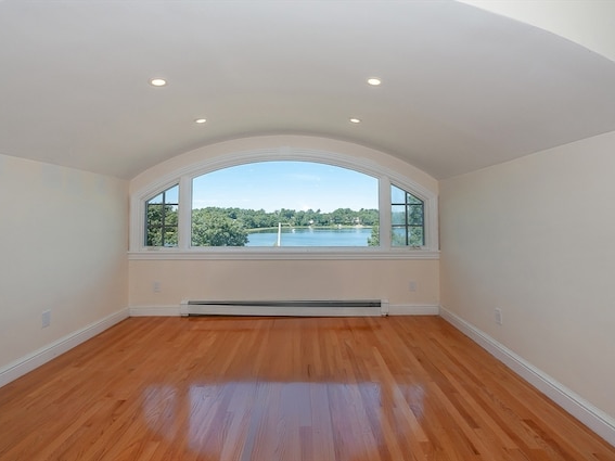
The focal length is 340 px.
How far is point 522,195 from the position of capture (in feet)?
9.14

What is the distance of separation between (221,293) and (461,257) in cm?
298

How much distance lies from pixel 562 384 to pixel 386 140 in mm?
2674

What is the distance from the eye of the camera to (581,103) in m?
1.80

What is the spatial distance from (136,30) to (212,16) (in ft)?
1.28

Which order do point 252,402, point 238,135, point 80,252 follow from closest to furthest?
point 252,402, point 80,252, point 238,135

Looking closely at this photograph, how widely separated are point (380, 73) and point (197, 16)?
3.71ft

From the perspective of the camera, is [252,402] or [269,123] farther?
[269,123]

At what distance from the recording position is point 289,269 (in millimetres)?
4497

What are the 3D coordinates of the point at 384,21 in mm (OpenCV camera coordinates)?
(359, -978, 1601)

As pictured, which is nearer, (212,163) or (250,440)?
(250,440)

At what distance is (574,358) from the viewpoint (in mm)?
2249

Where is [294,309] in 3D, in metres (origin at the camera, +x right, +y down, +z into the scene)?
(-0.17, 1.02, 4.41)

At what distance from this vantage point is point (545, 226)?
8.29 ft

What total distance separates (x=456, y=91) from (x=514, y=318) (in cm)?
196

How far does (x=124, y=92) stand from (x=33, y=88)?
0.52 m

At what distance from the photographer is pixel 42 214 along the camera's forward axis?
2.95 m

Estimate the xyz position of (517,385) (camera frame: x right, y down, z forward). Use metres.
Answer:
(1.57, 1.16, 2.58)

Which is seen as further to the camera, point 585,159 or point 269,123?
point 269,123

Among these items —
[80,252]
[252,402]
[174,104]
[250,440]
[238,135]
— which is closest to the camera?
[250,440]

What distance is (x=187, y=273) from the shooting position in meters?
4.46

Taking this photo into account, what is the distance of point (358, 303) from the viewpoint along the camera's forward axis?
4.44 meters

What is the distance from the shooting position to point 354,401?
2.34m
